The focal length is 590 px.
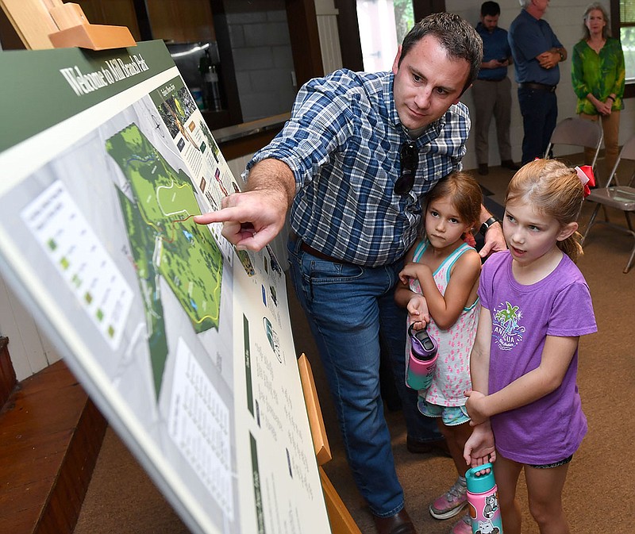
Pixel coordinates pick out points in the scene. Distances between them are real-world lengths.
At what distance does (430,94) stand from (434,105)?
0.03 meters

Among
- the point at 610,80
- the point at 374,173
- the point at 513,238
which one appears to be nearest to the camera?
the point at 513,238

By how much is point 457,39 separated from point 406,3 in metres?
5.75

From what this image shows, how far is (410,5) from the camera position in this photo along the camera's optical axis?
6.60m

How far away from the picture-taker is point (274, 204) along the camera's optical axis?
99 cm

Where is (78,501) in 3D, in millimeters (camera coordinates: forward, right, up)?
(2244, -901, -885)

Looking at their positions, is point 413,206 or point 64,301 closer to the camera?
point 64,301

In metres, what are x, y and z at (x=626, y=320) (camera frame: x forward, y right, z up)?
(3.12, 1.62, -0.28)

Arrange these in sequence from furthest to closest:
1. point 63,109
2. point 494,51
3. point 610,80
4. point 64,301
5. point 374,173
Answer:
point 494,51, point 610,80, point 374,173, point 63,109, point 64,301

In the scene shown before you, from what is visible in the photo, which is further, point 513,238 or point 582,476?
point 582,476

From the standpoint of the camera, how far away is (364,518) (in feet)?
6.67

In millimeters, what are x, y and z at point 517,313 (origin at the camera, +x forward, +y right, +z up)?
(1379, 463, -107)

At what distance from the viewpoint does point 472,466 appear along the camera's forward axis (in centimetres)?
151

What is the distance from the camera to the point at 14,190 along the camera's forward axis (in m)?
0.44

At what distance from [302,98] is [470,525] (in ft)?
4.55

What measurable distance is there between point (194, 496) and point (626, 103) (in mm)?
8314

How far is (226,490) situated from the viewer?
53cm

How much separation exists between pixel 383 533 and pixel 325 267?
88 centimetres

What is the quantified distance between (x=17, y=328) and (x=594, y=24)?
481 centimetres

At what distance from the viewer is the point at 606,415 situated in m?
2.36

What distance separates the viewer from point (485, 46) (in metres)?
6.32

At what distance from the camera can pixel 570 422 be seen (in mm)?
1408

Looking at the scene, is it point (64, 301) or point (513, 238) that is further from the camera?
point (513, 238)
